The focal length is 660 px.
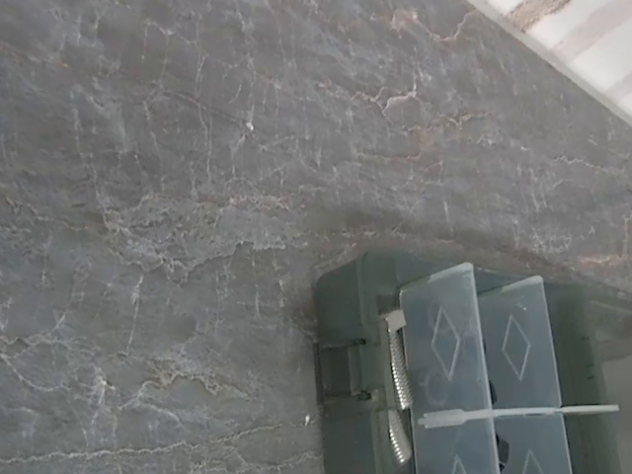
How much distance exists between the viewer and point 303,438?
0.322 metres

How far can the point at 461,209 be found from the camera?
449 mm

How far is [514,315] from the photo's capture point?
393 millimetres

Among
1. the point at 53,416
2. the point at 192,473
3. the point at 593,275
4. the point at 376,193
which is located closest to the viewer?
the point at 53,416

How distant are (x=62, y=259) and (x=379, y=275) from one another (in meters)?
0.143

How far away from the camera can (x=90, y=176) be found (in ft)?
0.942

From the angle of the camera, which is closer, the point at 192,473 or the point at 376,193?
the point at 192,473

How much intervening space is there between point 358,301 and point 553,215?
0.271 metres

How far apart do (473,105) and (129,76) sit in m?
0.274

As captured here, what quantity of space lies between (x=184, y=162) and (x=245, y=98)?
0.056 m

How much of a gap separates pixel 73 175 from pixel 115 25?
7.7 centimetres

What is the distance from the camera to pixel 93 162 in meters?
0.290

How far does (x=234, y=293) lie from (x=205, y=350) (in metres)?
0.030

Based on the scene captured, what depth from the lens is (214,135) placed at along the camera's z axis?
33.4 centimetres

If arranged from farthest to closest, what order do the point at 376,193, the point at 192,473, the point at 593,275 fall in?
1. the point at 593,275
2. the point at 376,193
3. the point at 192,473

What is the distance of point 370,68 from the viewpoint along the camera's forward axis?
0.425 metres

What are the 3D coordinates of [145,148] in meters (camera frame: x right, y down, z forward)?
(-0.079, -0.039, 0.308)

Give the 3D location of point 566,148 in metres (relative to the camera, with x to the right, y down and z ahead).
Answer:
(0.215, -0.072, 0.563)

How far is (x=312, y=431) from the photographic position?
32.6 centimetres

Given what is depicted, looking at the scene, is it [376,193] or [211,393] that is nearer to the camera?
[211,393]

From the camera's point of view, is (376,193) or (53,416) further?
(376,193)

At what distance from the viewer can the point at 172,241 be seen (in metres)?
0.304

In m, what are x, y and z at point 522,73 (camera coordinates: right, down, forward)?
(0.173, -0.129, 0.549)
